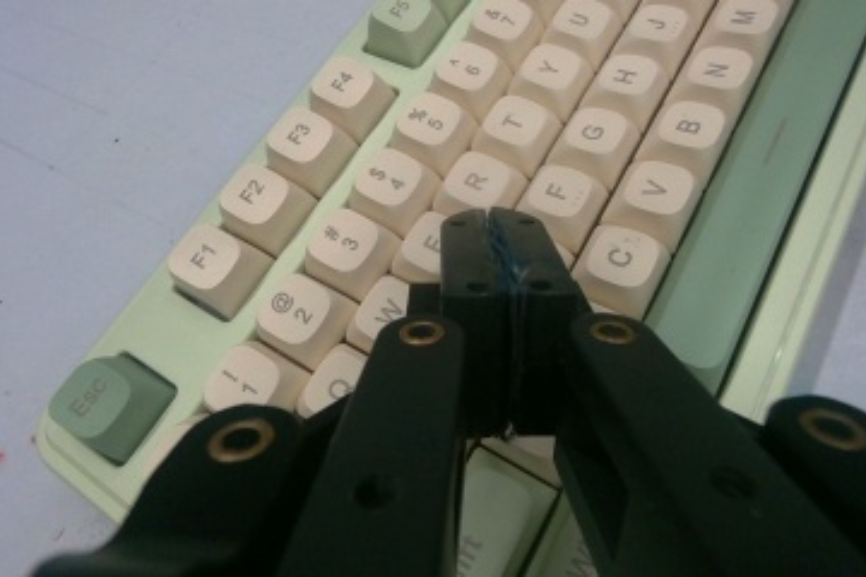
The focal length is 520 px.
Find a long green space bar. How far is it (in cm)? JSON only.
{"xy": [698, 316], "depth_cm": 10.3}
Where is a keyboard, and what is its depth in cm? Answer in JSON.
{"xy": [667, 123], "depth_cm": 12.1}
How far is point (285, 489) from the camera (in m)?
0.054
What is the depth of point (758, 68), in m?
0.128
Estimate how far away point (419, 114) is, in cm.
13.0
